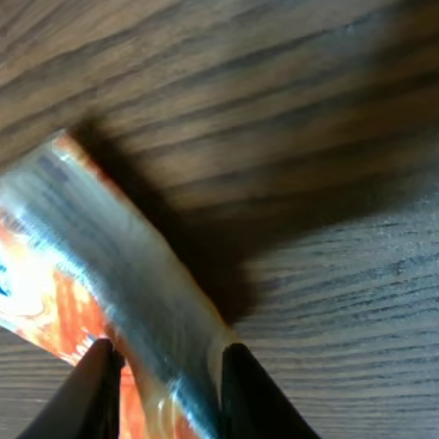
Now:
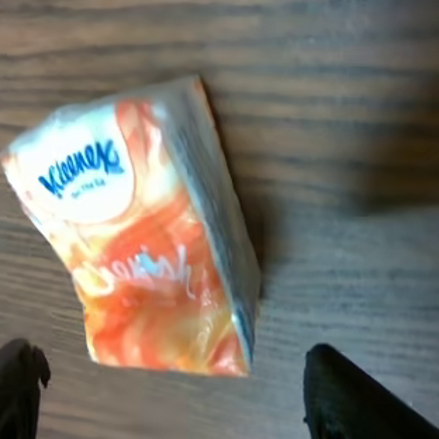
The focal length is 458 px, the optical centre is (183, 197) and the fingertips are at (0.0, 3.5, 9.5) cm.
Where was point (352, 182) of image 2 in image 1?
[300, 180]
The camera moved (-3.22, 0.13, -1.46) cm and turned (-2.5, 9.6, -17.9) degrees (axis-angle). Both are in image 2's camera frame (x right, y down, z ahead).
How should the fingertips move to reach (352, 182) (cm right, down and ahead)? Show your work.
Match in image 1: (300, 180)
Lens distortion: small
Corrected for the turn = (300, 180) rotated by (2.5, -9.6, 17.9) degrees = (225, 185)
Parallax in x = 225 − 352 = -127 px
Pixels from centre = 225 − 183 = 42 px
Depth = (focal length × move right − pixels from centre × move ahead) ÷ parallax = (458 × (-3.22) − 42 × (-1.46)) ÷ (-127) = (-1474.76 − (-61.32)) ÷ (-127) = -1413.44 ÷ (-127) = 11.1 cm
Right of the camera = (x − centre x) × depth ÷ focal length = (352 − 183) × 11.1 ÷ 458 = 4.1 cm
Down from the camera = (y − centre y) × depth ÷ focal length = (182 − 197) × 11.1 ÷ 458 = -0.4 cm
From the fingertips = (right, down, depth) − fingertips = (4.1, -0.4, 11.1) − (0.0, 3.5, 9.5) = (4.1, -3.9, 1.6) cm
If I closed now, would that point be between the fingertips? no
